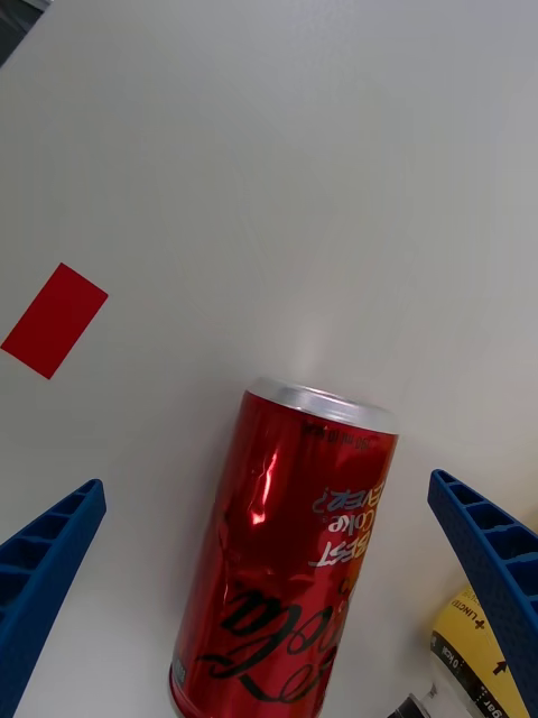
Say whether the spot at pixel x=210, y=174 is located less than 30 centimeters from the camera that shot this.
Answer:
yes
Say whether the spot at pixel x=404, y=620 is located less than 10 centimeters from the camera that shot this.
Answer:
no
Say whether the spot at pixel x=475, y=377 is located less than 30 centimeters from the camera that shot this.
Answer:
yes
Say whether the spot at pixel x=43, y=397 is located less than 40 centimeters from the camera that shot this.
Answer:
yes
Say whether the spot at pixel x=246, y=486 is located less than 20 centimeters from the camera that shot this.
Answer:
yes
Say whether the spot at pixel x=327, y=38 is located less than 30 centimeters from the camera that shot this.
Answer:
yes
